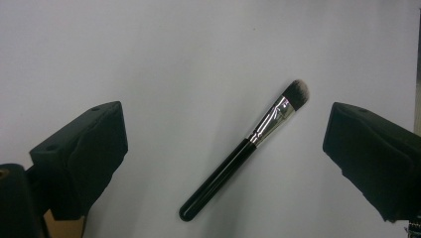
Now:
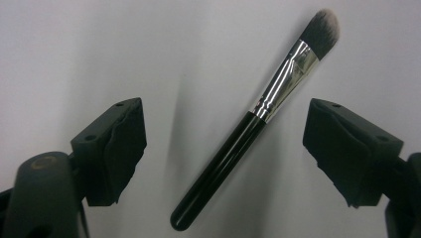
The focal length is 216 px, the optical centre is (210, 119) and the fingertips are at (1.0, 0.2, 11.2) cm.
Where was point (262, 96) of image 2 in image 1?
[255, 129]
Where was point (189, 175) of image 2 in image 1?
[192, 181]
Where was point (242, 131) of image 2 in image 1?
[238, 151]
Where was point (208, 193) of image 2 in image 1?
[209, 194]
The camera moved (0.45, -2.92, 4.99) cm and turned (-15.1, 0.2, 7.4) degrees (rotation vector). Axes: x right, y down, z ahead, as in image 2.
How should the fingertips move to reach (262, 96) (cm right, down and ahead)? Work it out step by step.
Match in image 1: (255, 129)
Lens distortion: small
Without the rotation = (255, 129) rotated by (15.1, -0.2, -7.4) degrees = (253, 65)
Parallax in y = 65 − 96 = -31 px
Pixels from centre = 65 − 119 = -54 px
Depth = (focal length × move down − pixels from centre × move ahead) ÷ parallax = (216 × (-2.92) − (-54) × 4.99) ÷ (-31) = (-630.72 − (-269.46)) ÷ (-31) = -361.26 ÷ (-31) = 11.7 cm
Right of the camera = (x − centre x) × depth ÷ focal length = (262 − 210) × 11.7 ÷ 216 = 2.8 cm
Down from the camera = (y − centre y) × depth ÷ focal length = (96 − 119) × 11.7 ÷ 216 = -1.2 cm
Offset = (right, down, depth) − fingertips = (2.8, -1.2, 11.7) − (1.0, 0.2, 11.2) = (1.8, -1.4, 0.5) cm
Would closing now pinch that exact spot? maybe
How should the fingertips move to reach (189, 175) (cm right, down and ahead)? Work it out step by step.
Match in image 1: (192, 181)
Lens distortion: small
Without the rotation = (192, 181) rotated by (15.1, -0.2, -7.4) degrees = (196, 124)
Parallax in y = 124 − 175 = -51 px
Pixels from centre = 124 − 119 = 5 px
Depth = (focal length × move down − pixels from centre × move ahead) ÷ parallax = (216 × (-2.92) − 5 × 4.99) ÷ (-51) = (-630.72 − 24.95) ÷ (-51) = -655.67 ÷ (-51) = 12.9 cm
Right of the camera = (x − centre x) × depth ÷ focal length = (189 − 210) × 12.9 ÷ 216 = -1.3 cm
Down from the camera = (y − centre y) × depth ÷ focal length = (175 − 119) × 12.9 ÷ 216 = 3.3 cm
Offset = (right, down, depth) − fingertips = (-1.3, 3.3, 12.9) − (1.0, 0.2, 11.2) = (-2.3, 3.1, 1.7) cm
Would closing now pinch that exact spot? no
